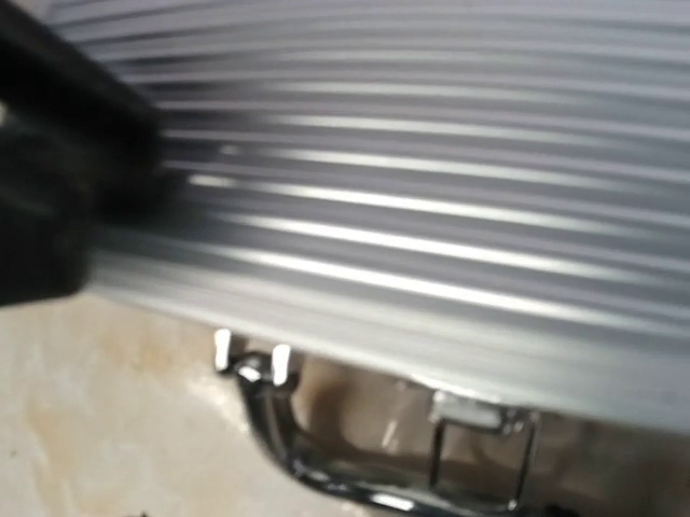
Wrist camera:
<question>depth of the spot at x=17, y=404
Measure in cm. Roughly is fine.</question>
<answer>18</answer>
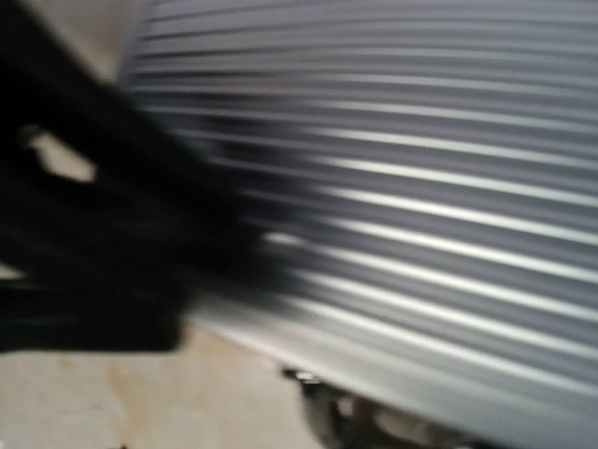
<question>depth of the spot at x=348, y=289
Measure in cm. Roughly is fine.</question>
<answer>7</answer>
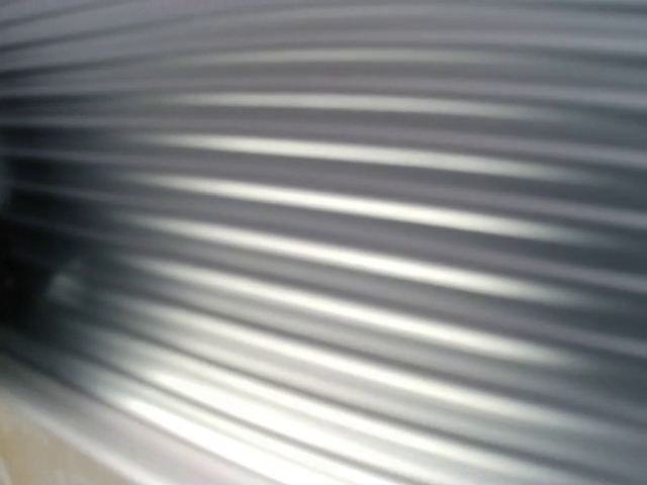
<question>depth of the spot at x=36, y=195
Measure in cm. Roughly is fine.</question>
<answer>7</answer>
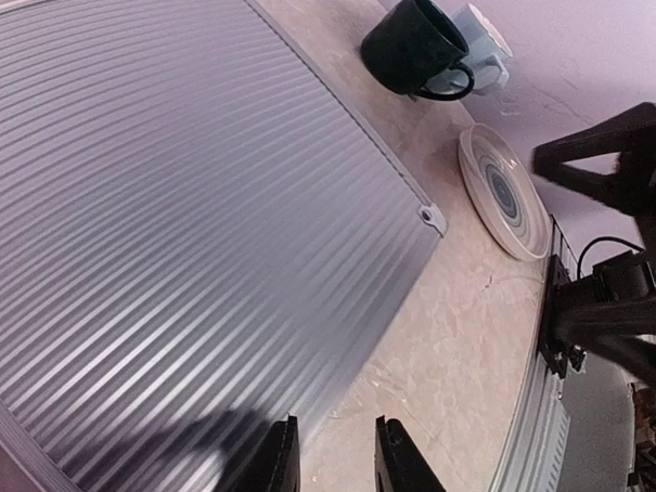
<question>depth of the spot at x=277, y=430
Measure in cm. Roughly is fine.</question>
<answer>8</answer>
